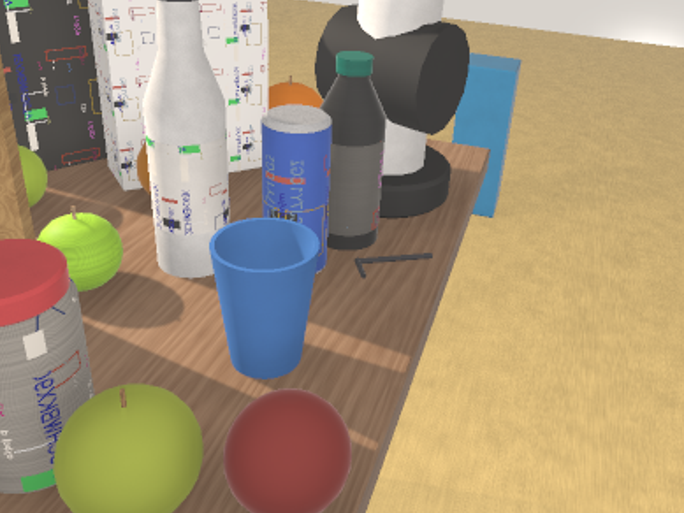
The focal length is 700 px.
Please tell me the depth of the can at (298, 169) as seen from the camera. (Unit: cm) 51.9 centimeters
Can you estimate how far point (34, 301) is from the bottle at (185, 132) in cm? 20.7 centimeters
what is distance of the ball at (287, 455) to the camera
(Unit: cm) 34.0 centimeters
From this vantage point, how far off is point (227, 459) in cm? 35.7 centimeters
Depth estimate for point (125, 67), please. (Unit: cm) 64.0 centimeters
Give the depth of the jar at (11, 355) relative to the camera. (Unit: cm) 33.7 centimeters
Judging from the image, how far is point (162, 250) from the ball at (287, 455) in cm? 27.4 centimeters
